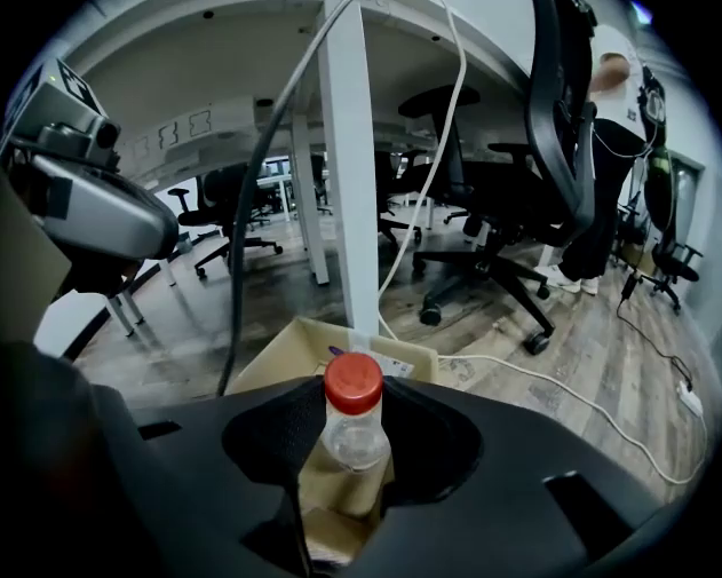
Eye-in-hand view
the red cap located at (352, 383) vs the white table leg located at (348, 190), which is further away
the white table leg
what depth is the spot at pixel (276, 375) at
298 millimetres
The box located at (277, 356) — depth?
303 millimetres
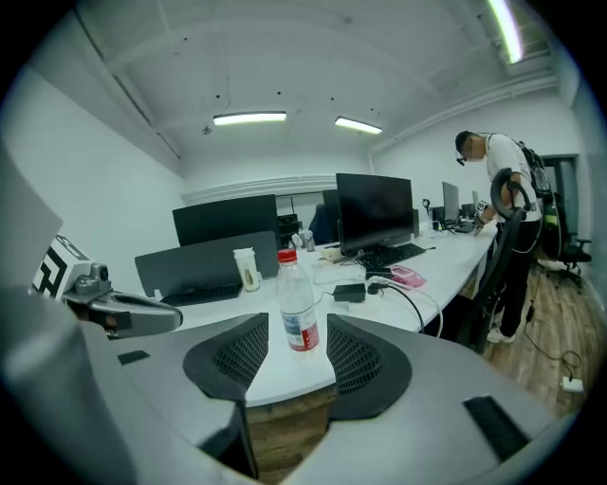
the spot at pixel (289, 356) vs the spot at pixel (331, 140), which is further away
the spot at pixel (331, 140)
what depth is the bottle located at (296, 314) at
224 millimetres
The spot at pixel (412, 156) — depth?
2584 millimetres
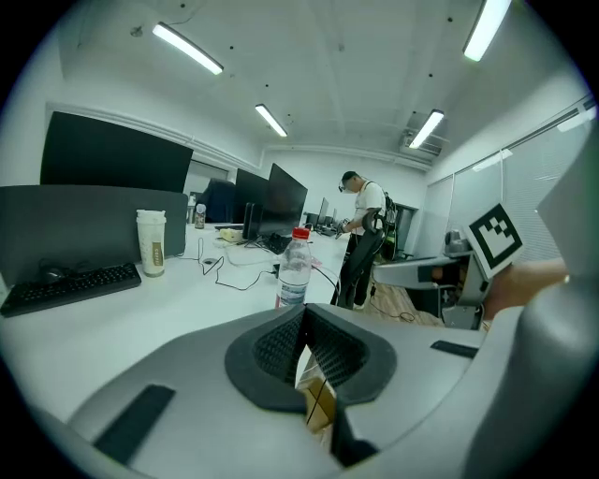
the spot at pixel (234, 239) vs the bottle located at (292, 272), which is further away
the spot at pixel (234, 239)
what depth is the spot at pixel (243, 151) at
3257 millimetres
The spot at pixel (317, 158) — depth?
3656 millimetres
